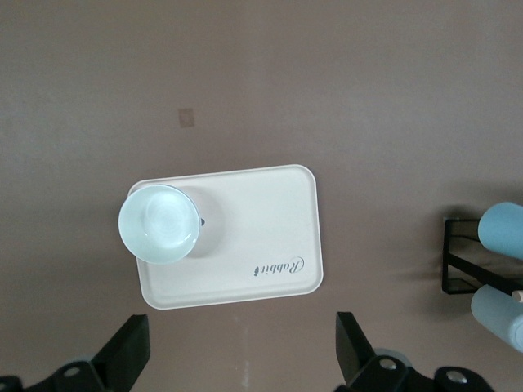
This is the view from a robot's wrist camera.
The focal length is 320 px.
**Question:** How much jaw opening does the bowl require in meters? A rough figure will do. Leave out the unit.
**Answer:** 0.12

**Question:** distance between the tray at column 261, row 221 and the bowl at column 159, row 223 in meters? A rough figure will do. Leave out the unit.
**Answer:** 0.17

